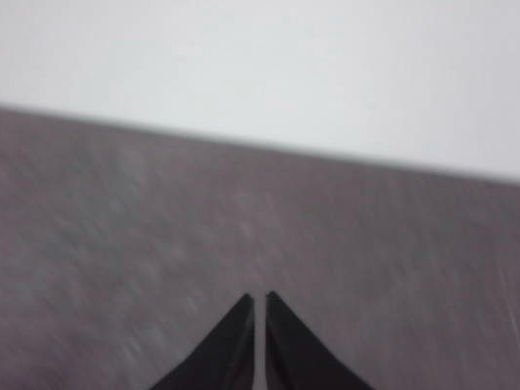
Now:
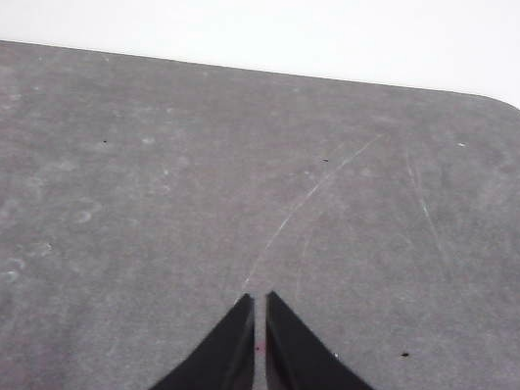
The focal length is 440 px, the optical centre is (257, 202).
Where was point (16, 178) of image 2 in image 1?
[138, 263]
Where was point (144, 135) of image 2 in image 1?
[244, 224]
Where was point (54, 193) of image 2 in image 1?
[167, 280]
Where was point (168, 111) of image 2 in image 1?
[267, 198]
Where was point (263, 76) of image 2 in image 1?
[358, 162]
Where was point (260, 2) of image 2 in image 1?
[359, 96]
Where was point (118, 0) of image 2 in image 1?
[232, 92]
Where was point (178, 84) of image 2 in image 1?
[278, 169]
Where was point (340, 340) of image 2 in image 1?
out of view
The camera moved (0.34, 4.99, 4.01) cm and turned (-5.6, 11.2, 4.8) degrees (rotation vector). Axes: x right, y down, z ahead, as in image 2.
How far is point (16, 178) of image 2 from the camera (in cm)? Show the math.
Same point in image 1: (138, 263)
Lens distortion: small
With the camera's turn undone = (138, 263) rotated by (5.6, -11.2, -4.8) degrees = (45, 237)
Shift in y = 237 − 178 = 59 px
Pixels from centre = 237 − 202 = 35 px
Depth = (focal length × move down − pixels from centre × move ahead) / shift = (440 × 4.99 − 35 × 4.01) / 59 = (2195.6 − 140.35) / 59 = 2055.25 / 59 = 34.8 cm
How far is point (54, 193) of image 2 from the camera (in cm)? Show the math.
Same point in image 1: (167, 280)
Lens distortion: small
With the camera's turn undone = (167, 280) rotated by (5.6, -11.2, -4.8) degrees = (80, 251)
Shift in y = 251 − 193 = 58 px
Pixels from centre = 251 − 202 = 49 px
Depth = (focal length × move down − pixels from centre × move ahead) / shift = (440 × 4.99 − 49 × 4.01) / 58 = (2195.6 − 196.49) / 58 = 1999.11 / 58 = 34.5 cm
